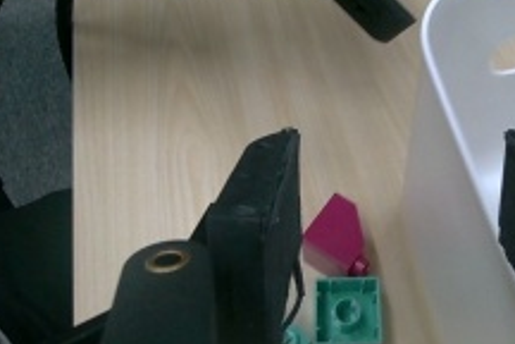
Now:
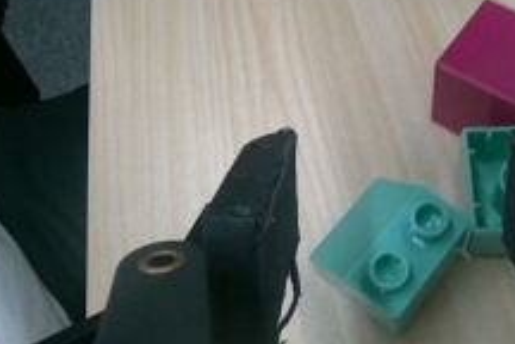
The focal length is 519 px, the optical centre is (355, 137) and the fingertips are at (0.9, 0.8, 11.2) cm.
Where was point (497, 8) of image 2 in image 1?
[341, 199]
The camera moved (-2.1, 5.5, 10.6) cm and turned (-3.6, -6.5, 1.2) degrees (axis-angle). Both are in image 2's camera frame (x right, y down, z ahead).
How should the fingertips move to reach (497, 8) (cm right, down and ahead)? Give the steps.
Match in image 1: (341, 199)
Lens distortion: small
Without the rotation = (341, 199) rotated by (3.6, 6.5, -1.2) degrees = (401, 166)
Parallax in y = 166 - 8 = 158 px
Pixels from centre = 166 - 137 = 29 px
Depth = (focal length × move down - pixels from centre × move ahead) / parallax = (519 × 5.5 - 29 × 10.6) / 158 = (2854.5 - 307.4) / 158 = 2547.1 / 158 = 16.1 cm
Right of the camera = (x - centre x) × depth / focal length = (497 - 355) × 16.1 / 519 = 4.4 cm
Down from the camera = (y - centre y) × depth / focal length = (8 - 137) × 16.1 / 519 = -4.0 cm
From the fingertips = (right, down, depth) - fingertips = (4.4, -4.0, 16.1) - (0.9, 0.8, 11.2) = (3.5, -4.8, 4.9) cm
Between the fingers? no
